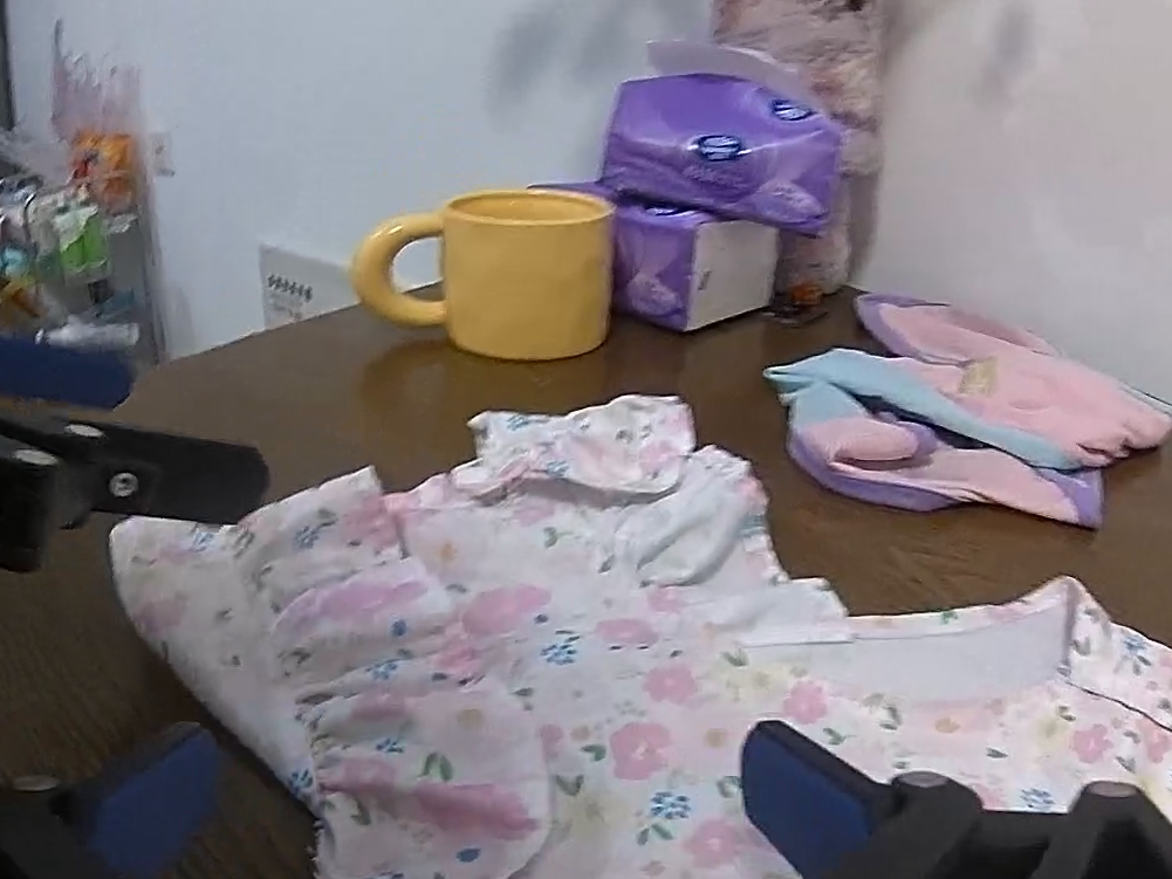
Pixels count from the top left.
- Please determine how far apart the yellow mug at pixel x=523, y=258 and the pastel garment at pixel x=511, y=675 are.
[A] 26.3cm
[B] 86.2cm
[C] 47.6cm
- A
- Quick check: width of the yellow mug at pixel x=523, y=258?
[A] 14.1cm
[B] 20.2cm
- A
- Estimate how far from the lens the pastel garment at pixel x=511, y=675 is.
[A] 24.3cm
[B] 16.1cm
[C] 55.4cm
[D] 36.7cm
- A
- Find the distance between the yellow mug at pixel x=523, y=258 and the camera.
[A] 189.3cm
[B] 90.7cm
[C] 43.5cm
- C
